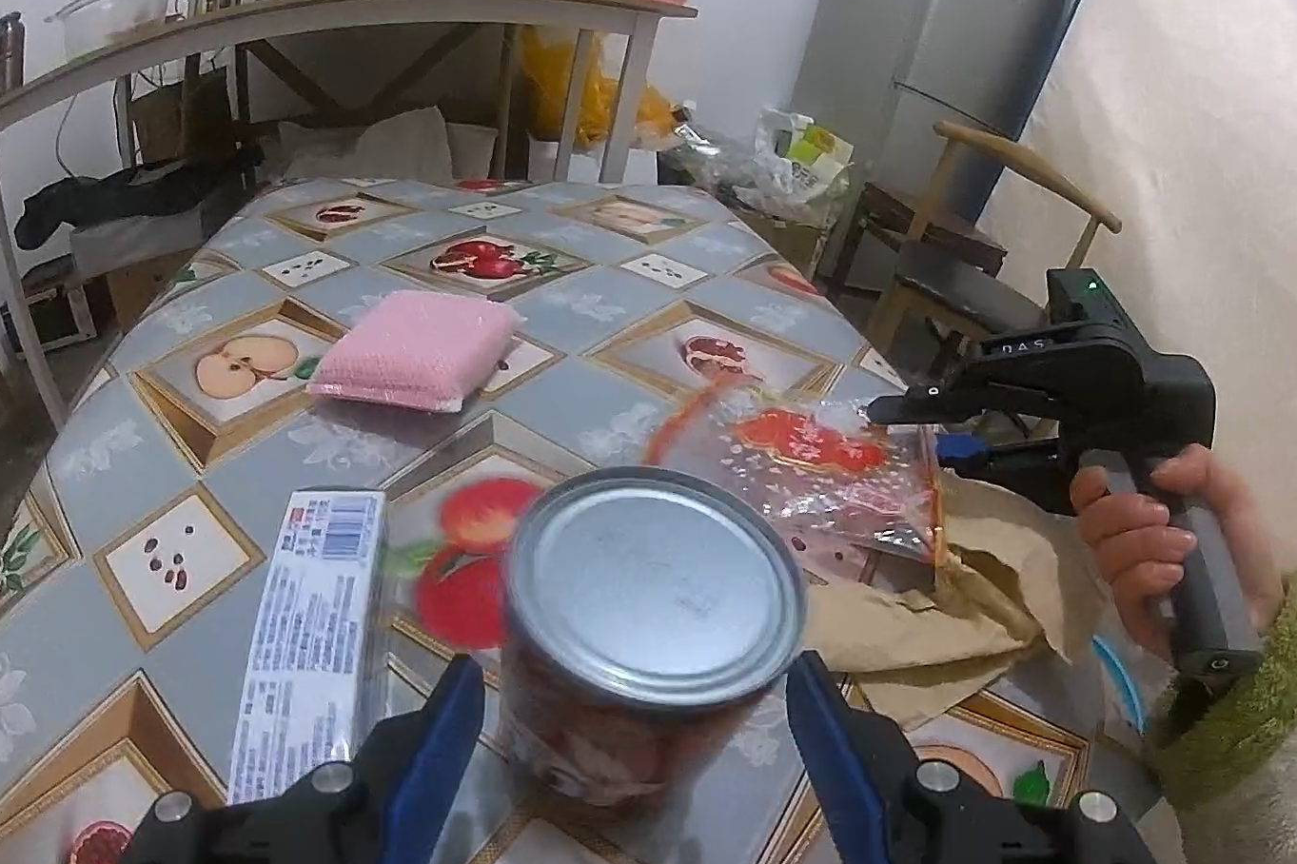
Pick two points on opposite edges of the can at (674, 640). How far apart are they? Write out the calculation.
True size ~ 6.1 cm
Edges: (506, 632), (800, 646)
Size in the image = sqrt((800 - 506)**2 + (646 - 632)**2) = 294 px
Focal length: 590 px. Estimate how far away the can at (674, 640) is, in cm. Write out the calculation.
Depth = focal length * true size / size in the image = 590 * 6.1 / 294 = 12.2 cm
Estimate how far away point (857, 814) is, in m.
0.078
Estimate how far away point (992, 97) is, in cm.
123.1
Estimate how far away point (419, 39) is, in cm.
108.7
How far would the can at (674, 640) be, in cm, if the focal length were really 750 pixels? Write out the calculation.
Depth = focal length * true size / size in the image = 750 * 6.1 / 294 = 15.6 cm
